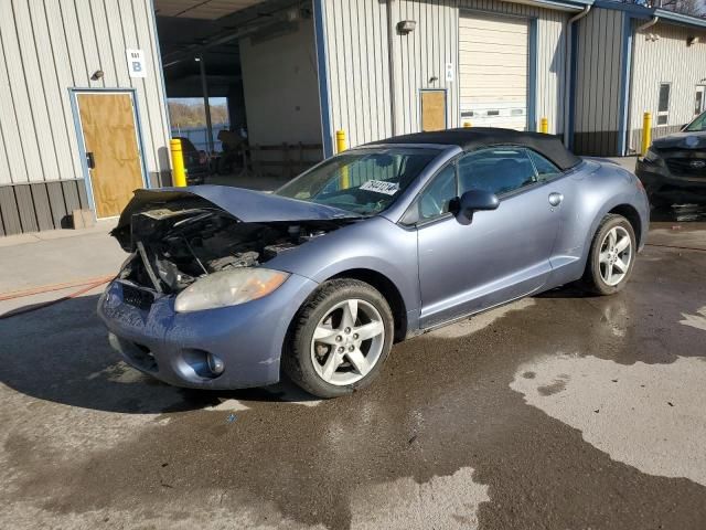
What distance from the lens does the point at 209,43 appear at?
62.1ft

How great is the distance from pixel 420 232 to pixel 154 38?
8495 millimetres

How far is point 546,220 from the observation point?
4.17 metres

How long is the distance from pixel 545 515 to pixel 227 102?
3436 centimetres

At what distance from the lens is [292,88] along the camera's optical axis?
16.6 m

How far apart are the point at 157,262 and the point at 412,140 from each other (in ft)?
7.11

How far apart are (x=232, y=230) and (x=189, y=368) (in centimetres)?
112

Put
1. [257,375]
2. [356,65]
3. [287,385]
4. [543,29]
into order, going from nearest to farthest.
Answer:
[257,375] < [287,385] < [356,65] < [543,29]

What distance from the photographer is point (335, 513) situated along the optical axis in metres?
2.35

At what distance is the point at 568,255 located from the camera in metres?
4.38

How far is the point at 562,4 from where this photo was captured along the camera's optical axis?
16375 mm

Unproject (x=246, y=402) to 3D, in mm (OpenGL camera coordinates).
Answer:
(-634, -818, -3361)

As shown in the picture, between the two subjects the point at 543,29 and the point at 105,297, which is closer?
the point at 105,297

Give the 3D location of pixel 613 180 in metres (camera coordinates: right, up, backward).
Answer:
(2.21, 0.72, -4.79)

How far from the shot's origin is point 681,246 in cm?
678

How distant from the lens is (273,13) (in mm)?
15406

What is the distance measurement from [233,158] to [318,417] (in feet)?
59.1

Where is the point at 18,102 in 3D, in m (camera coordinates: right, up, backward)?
(-5.27, 2.56, -8.89)

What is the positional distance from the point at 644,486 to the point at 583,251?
7.83 feet

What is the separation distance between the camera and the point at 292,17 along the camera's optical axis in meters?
14.7

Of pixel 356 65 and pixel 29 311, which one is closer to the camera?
pixel 29 311

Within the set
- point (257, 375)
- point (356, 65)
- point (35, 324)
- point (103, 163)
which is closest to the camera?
point (257, 375)

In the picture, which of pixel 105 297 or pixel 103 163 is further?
pixel 103 163
